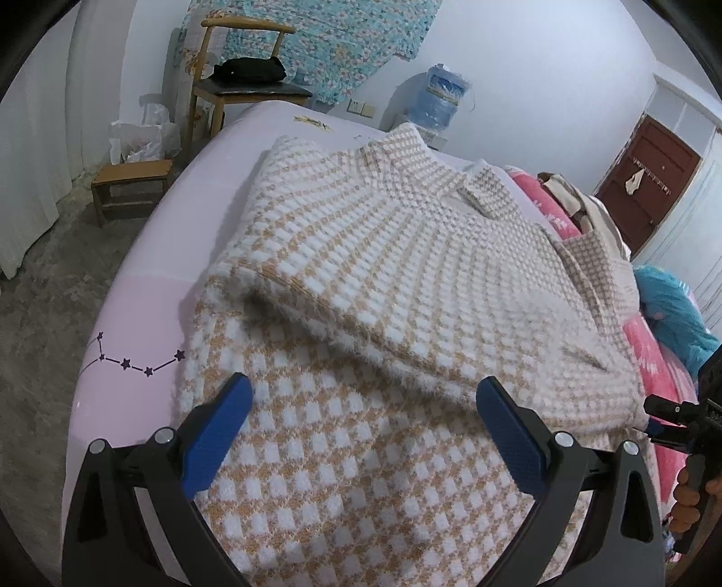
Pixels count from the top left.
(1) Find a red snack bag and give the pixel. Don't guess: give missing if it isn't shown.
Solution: missing
